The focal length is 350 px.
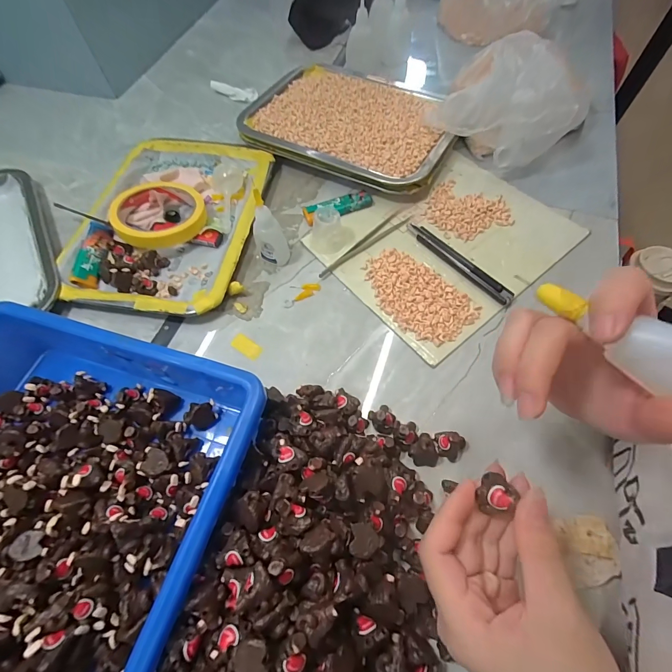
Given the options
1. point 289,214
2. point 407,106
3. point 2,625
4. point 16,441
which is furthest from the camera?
point 407,106

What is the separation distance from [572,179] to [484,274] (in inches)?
8.00

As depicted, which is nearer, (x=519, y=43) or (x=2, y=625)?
(x=2, y=625)

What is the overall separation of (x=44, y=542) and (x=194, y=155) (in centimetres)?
43.1

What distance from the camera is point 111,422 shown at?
278 millimetres

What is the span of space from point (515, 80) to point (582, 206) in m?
0.159

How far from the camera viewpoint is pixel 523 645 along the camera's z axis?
15.0 cm

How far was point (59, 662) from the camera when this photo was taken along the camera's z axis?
215 millimetres

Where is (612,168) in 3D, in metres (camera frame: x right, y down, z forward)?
(0.335, -0.203, 0.428)

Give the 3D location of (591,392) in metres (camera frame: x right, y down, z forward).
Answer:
(0.146, 0.032, 0.202)

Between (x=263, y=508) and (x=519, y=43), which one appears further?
(x=519, y=43)

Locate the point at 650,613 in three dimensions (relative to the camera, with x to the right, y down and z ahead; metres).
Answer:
(0.158, 0.139, 0.178)

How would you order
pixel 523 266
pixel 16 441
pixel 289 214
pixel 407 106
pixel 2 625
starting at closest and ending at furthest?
1. pixel 2 625
2. pixel 16 441
3. pixel 523 266
4. pixel 289 214
5. pixel 407 106

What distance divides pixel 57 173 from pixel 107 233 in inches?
6.47

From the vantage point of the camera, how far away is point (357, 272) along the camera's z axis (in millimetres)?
372

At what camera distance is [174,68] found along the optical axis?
582mm

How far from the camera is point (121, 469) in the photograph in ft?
0.875

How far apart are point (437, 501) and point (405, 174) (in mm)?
334

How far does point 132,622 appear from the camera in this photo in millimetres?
220

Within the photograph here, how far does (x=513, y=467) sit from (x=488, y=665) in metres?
0.149

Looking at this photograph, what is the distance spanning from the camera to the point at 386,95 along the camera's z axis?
47.5cm

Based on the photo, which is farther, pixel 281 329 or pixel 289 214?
pixel 289 214

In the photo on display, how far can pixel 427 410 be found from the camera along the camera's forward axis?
0.299 metres
